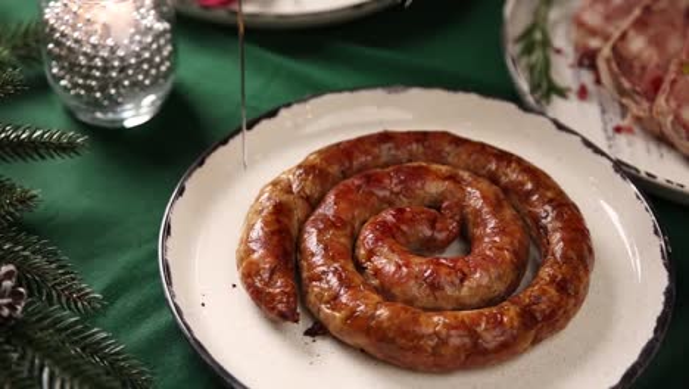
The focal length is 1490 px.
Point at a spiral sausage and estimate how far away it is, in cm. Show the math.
Location: (408, 223)
Edge pixels: (243, 232), (591, 267)
Size in pixels = √((591 - 243)² + (267 - 232)²) = 350 px
Actual size ≈ 18.0 cm
Depth = focal length · actual size / size in pixels = 1490 · 18.0 / 350 = 76.6 cm
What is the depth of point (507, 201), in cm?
80.9
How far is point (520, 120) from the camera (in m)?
0.891
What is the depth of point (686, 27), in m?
0.944
